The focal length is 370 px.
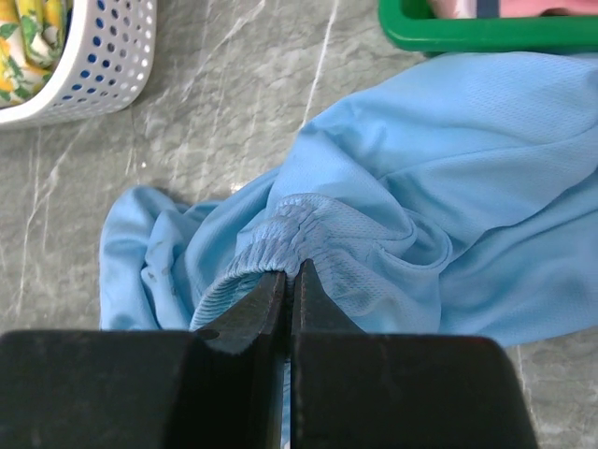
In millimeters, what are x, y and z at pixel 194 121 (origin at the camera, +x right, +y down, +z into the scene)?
(-91, -83, 300)

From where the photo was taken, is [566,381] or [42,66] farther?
[42,66]

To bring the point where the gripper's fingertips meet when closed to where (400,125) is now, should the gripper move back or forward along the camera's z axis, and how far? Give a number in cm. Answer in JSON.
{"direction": "forward", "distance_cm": 4.1}

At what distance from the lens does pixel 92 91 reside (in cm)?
26.8

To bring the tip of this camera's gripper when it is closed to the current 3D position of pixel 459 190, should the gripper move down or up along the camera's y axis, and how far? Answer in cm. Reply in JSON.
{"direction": "up", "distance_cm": 3.5}

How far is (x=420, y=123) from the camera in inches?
7.26

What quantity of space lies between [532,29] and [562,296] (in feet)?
0.430

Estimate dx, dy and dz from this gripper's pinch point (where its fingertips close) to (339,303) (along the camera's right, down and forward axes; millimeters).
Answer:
(19, 16, 6)

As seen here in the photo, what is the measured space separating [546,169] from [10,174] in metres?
0.491

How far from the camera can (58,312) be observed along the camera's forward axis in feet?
1.236

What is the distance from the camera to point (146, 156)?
1.055 ft

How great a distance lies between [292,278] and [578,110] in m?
0.136

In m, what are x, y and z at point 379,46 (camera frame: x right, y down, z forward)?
(0.049, -0.116, 0.241)

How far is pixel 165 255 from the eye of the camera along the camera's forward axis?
240 millimetres

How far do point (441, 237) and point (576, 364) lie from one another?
0.371ft

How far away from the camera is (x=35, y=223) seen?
0.384m

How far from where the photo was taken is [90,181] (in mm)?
350

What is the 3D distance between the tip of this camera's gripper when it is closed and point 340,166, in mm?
59

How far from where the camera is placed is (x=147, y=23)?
0.285m

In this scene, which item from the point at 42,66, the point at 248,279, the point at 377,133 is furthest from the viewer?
the point at 42,66

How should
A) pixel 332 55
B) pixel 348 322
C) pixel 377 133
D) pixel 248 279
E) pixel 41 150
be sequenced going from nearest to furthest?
pixel 348 322, pixel 248 279, pixel 377 133, pixel 332 55, pixel 41 150

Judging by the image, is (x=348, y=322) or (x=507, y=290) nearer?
(x=348, y=322)

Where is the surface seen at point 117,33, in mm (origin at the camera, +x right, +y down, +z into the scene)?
(-134, -134, 257)

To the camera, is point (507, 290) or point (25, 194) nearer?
point (507, 290)

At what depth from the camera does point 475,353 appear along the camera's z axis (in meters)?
0.033

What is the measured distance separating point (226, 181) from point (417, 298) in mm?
178

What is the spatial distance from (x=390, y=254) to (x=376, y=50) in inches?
5.87
